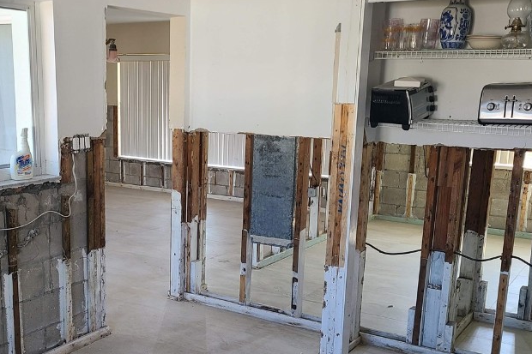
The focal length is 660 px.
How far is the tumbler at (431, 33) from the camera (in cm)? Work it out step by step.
Opposite edges: (430, 18), (429, 49)
True size ≈ 16.4 cm
Apparent size = √((430 - 429)² + (49 - 18)²) = 31 px
Distance from the camera = focal length × true size / apparent size = 660 × 16.4 / 31 = 349.2 cm
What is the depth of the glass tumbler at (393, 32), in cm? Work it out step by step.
Opposite edges: (395, 18), (390, 50)
True size ≈ 17.9 cm
Apparent size = √((395 - 390)² + (50 - 18)²) = 32 px
Distance from the camera = focal length × true size / apparent size = 660 × 17.9 / 32 = 369.2 cm
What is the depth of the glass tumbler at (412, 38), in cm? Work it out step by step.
Opposite edges: (412, 23), (412, 50)
True size ≈ 14.3 cm
Apparent size = 50 - 23 = 27 px
Distance from the camera = focal length × true size / apparent size = 660 × 14.3 / 27 = 349.6 cm
